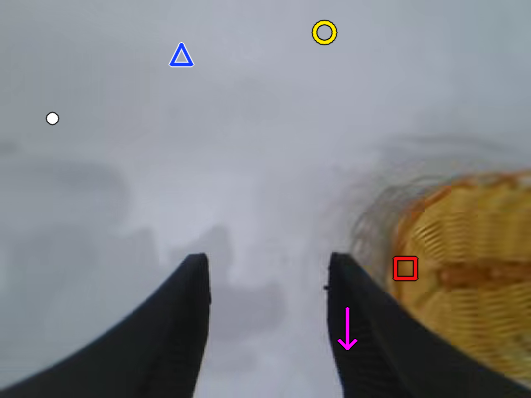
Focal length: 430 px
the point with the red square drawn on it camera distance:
25.5 cm
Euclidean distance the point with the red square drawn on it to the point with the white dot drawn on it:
20.9 cm
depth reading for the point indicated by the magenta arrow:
10.2 cm
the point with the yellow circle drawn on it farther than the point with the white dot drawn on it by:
6.4 cm
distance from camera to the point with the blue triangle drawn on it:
23.9 cm
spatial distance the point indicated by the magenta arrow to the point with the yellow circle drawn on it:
22.2 cm
